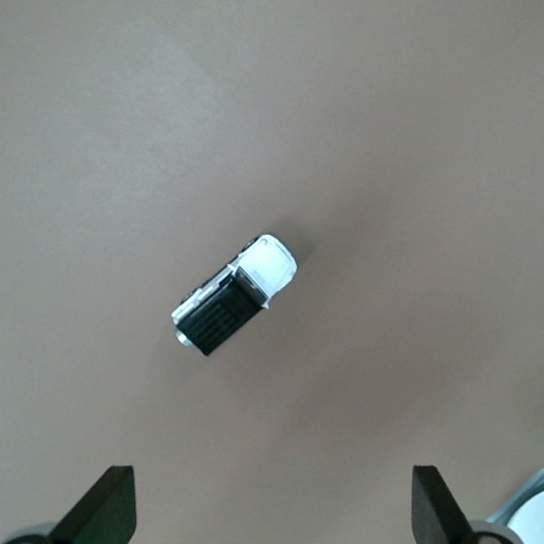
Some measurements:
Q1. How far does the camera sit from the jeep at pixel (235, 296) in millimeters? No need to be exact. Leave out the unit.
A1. 430

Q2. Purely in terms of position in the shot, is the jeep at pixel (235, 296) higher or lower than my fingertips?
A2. higher

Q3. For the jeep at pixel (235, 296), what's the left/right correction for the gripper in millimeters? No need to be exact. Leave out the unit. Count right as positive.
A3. -53

